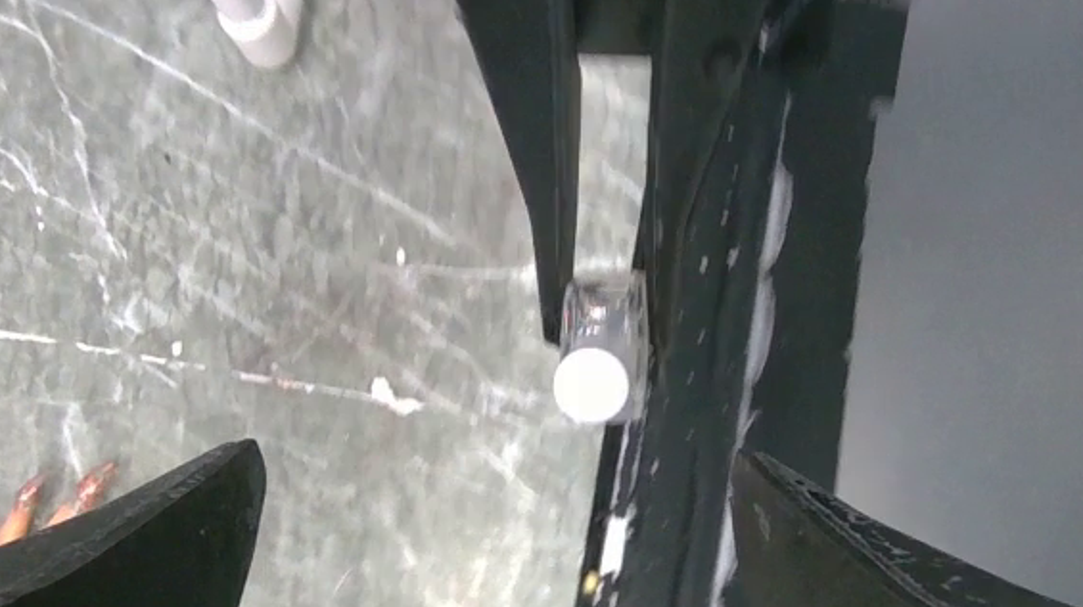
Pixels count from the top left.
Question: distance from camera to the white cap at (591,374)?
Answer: Depth: 0.194 m.

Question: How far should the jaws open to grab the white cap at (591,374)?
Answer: 0.018 m wide.

